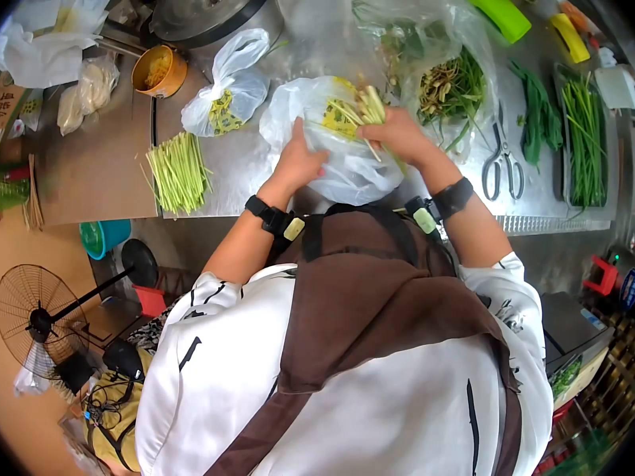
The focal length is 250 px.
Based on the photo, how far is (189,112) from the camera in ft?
1.202

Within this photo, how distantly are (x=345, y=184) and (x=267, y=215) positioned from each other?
0.162 meters

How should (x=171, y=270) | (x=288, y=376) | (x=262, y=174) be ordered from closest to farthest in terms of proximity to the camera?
(x=288, y=376)
(x=262, y=174)
(x=171, y=270)

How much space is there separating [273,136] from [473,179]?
0.403 meters

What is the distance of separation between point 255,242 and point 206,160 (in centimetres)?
27.1

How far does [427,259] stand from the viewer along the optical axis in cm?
31.3

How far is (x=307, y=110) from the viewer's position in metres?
0.410

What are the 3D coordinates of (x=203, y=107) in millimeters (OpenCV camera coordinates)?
(-208, -236, 364)

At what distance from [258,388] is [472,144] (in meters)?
0.523

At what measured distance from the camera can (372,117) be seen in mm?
324

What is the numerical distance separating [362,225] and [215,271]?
22.8 cm

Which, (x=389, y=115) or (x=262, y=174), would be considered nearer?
(x=389, y=115)

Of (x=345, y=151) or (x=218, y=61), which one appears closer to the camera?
(x=218, y=61)

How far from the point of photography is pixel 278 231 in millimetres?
368

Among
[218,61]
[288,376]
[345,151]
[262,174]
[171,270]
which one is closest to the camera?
[288,376]

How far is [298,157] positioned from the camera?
35.1 cm

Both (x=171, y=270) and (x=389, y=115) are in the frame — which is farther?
(x=171, y=270)

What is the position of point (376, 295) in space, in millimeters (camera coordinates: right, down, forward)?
(47, 46, 187)

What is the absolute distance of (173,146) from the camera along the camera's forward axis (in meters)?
0.438

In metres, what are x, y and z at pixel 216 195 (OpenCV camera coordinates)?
(-0.219, -0.091, 0.491)

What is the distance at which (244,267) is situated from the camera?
0.324 meters

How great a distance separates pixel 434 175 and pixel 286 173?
0.694 feet

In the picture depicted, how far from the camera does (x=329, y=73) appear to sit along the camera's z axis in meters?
0.390
